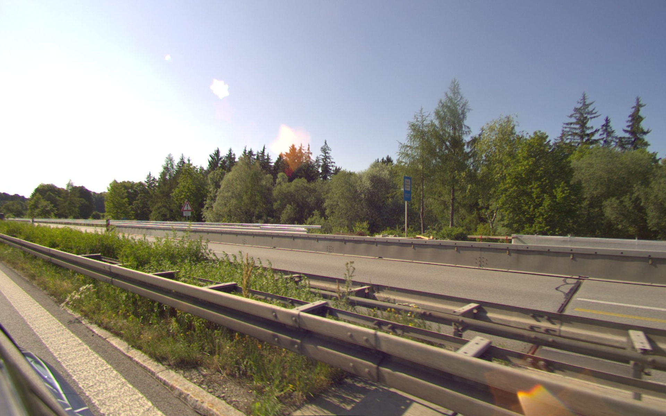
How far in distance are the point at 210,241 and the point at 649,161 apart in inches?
1304

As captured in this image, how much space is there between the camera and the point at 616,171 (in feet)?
85.2

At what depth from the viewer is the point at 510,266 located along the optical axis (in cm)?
974

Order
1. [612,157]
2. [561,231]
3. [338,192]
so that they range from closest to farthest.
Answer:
[561,231], [612,157], [338,192]

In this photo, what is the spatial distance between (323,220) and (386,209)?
9782 millimetres

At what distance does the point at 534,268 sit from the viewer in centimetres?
935

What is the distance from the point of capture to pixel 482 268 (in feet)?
33.1

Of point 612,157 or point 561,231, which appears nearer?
point 561,231

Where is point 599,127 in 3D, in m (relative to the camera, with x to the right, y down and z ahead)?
(38.42, -10.91, 49.00)

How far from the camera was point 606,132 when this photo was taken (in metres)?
49.0

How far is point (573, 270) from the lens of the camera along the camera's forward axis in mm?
8814

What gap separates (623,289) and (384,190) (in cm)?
3743

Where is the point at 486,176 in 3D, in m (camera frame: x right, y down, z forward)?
(9.61, -1.76, 20.98)

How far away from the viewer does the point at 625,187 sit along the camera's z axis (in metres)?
26.2

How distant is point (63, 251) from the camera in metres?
7.94

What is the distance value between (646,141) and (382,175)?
3513 centimetres

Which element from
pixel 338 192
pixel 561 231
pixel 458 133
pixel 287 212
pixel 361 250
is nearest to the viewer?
pixel 361 250

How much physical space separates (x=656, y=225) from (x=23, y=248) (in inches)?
1457

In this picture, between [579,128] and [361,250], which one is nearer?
[361,250]

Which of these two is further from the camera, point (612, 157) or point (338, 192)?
point (338, 192)

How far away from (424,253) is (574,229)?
33.4 ft

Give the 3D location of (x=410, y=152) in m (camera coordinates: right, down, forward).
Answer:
(5.37, -3.42, 22.46)

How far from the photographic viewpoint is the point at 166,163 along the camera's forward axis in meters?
46.7
